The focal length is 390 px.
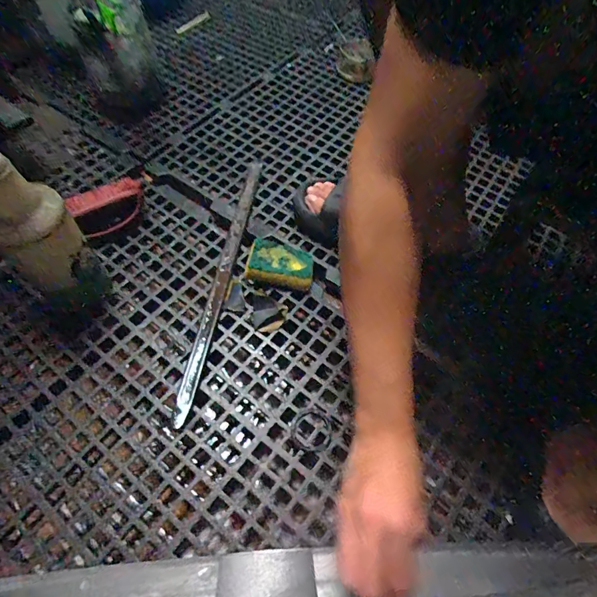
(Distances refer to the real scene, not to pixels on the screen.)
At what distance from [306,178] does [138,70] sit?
19.51 inches

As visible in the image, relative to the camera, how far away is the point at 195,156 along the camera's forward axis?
0.715 m

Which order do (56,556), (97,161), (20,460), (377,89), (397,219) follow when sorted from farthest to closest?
(97,161) → (20,460) → (56,556) → (397,219) → (377,89)

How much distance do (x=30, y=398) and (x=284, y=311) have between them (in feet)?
1.100

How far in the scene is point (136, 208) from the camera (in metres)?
0.600

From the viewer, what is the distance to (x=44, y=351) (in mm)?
498

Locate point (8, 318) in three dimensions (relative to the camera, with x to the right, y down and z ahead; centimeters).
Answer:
(-36.4, 2.6, 48.6)

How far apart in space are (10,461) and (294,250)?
1.461 ft

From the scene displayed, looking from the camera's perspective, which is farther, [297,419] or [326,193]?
[326,193]

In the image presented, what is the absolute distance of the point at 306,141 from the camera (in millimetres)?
756

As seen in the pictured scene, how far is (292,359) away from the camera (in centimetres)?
52.0

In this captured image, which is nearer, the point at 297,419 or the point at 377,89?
the point at 377,89

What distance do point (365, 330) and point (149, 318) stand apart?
1.052 ft

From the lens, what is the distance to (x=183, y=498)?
1.407ft

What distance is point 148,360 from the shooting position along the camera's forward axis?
510 mm

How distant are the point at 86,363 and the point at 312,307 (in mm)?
310

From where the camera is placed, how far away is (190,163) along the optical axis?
2.308ft

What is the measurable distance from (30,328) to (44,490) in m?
0.199

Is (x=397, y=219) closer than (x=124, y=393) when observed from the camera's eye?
Yes

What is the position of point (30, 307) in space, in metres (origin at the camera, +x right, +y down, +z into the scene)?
(-0.340, 0.011, 0.490)

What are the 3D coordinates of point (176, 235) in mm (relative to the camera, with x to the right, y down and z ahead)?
(-196, -101, 620)

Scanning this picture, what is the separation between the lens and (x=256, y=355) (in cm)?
52.3

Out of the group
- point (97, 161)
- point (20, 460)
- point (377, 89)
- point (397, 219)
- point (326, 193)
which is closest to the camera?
point (377, 89)
